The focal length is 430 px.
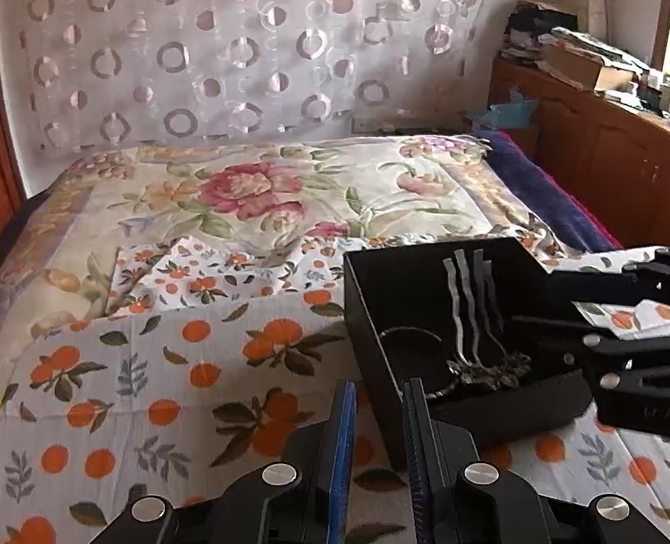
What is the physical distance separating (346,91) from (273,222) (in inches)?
50.61

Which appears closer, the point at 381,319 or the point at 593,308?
the point at 381,319

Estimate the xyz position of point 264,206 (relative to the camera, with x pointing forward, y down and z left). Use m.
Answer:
(1.002, -0.154, 0.170)

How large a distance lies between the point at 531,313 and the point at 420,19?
197.9 cm

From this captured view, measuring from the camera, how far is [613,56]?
1.30 meters

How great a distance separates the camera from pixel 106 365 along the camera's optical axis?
268 millimetres

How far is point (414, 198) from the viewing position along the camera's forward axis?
1037 mm

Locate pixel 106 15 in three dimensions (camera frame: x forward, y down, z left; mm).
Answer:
(1464, -1140, 1056)

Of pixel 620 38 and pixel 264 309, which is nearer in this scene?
pixel 264 309

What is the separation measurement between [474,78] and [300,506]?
2.32m

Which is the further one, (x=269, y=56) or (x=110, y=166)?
(x=269, y=56)

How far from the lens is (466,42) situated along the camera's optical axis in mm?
1884

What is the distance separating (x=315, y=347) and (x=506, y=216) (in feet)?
2.77

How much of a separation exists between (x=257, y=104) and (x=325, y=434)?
2035mm

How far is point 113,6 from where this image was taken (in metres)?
1.45

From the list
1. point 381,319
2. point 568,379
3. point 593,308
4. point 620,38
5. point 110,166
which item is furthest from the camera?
point 620,38

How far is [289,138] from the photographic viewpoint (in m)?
2.05

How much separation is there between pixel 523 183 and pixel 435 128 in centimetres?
108.0

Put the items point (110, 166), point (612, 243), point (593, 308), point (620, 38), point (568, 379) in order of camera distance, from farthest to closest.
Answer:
point (620, 38) → point (110, 166) → point (612, 243) → point (593, 308) → point (568, 379)

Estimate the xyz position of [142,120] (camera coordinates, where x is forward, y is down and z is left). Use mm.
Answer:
(1804, -720, 929)

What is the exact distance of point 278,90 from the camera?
189.2cm

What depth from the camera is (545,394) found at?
0.622ft

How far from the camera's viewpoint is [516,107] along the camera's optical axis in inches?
66.57
